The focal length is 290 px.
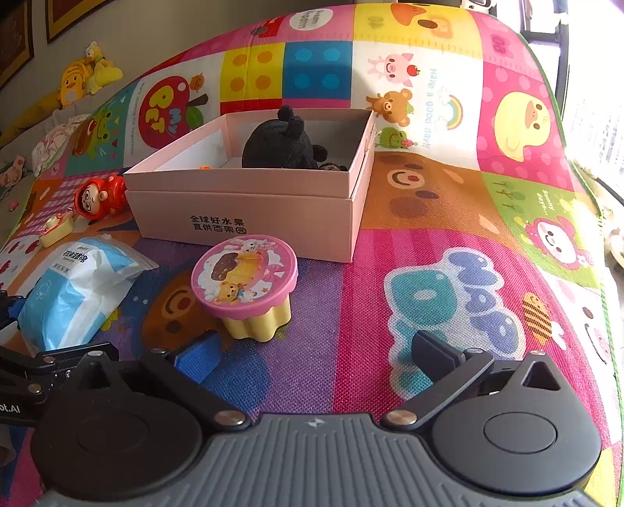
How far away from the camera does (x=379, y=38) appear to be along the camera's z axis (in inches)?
12.75

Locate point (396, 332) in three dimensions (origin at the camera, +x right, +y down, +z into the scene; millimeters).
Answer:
(46, 39, 157)

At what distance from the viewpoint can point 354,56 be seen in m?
0.338

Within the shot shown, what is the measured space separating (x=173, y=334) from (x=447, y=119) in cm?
43.2

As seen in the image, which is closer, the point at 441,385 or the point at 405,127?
the point at 441,385

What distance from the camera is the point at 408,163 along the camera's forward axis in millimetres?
330

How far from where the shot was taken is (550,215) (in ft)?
1.026

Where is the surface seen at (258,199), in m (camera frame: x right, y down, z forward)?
(-0.038, -0.042, 0.185)

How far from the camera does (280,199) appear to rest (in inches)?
7.13

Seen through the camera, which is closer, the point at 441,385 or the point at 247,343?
the point at 441,385

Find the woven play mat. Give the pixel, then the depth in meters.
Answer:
[449,234], 0.219 meters

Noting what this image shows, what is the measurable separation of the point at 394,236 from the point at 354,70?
282mm

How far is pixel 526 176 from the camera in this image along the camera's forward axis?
35.3 centimetres

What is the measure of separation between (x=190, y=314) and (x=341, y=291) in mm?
100

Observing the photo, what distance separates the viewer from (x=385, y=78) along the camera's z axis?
0.346 meters

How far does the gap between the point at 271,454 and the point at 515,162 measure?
495 mm

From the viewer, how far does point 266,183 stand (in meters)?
0.178

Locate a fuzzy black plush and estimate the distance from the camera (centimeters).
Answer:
(281, 144), 24.7 centimeters

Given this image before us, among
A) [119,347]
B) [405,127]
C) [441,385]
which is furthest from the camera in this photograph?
[405,127]
